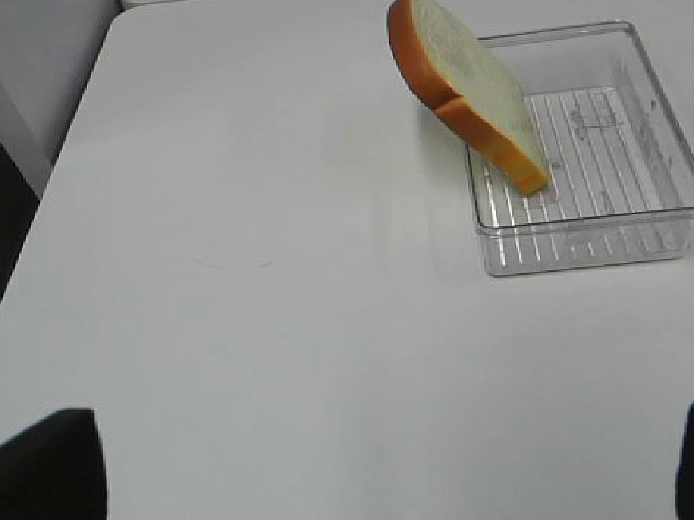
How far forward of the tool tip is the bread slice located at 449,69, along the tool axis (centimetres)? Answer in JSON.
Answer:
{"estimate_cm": 34.4}
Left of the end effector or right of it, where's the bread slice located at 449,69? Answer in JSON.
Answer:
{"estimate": "right"}
